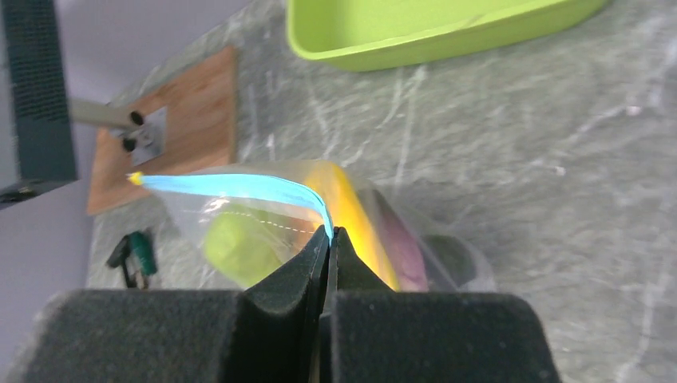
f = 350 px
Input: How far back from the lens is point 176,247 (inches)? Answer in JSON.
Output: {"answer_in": 22.5}
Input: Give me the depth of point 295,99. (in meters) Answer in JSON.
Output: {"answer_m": 0.502}
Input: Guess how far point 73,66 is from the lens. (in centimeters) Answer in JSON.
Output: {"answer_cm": 71.9}
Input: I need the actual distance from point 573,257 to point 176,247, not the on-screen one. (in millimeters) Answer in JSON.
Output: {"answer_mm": 553}
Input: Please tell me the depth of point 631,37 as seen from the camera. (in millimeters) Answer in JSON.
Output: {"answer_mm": 305}
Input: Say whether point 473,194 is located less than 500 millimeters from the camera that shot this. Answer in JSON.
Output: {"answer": true}
